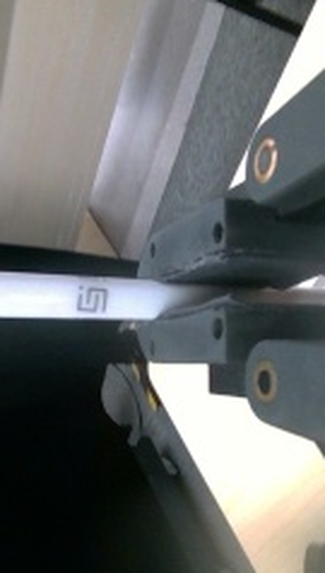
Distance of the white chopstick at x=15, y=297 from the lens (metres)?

0.09 metres.

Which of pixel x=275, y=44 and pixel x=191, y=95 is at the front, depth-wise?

Pixel x=275, y=44.

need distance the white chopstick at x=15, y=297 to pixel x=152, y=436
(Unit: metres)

1.74 metres.

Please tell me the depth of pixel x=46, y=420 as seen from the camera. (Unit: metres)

1.63 metres.

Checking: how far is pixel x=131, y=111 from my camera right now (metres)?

2.01 metres.

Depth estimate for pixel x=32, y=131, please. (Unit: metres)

1.54 metres.

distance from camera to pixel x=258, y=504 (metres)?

0.49 metres.

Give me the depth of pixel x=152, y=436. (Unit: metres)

1.75 metres.

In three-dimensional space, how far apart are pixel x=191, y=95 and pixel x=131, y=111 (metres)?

0.38 metres.

